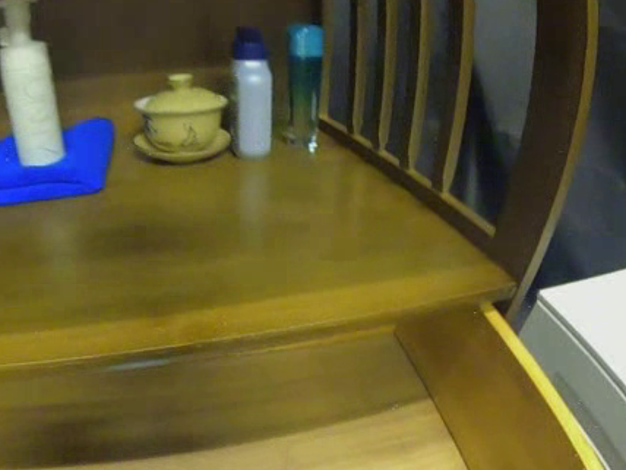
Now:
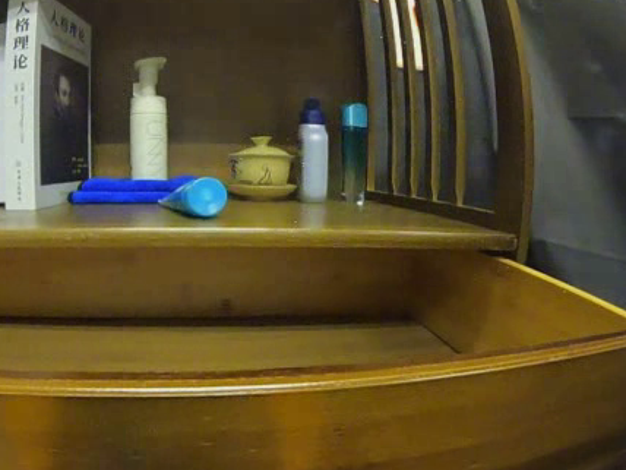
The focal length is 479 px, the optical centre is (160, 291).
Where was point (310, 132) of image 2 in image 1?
[247, 72]
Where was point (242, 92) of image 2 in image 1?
[152, 7]
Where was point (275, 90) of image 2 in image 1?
out of view
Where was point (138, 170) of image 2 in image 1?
[23, 143]
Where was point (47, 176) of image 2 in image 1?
out of view
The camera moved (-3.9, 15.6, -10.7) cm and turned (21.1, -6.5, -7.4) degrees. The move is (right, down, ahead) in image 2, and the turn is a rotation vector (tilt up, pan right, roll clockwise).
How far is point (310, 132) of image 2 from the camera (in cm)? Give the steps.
In image 1: (247, 72)
Lens distortion: too large to triangulate
Depth ≈ 49.9 cm
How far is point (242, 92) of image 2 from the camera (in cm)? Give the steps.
In image 1: (152, 7)
Lens distortion: too large to triangulate
Depth ≈ 59.9 cm
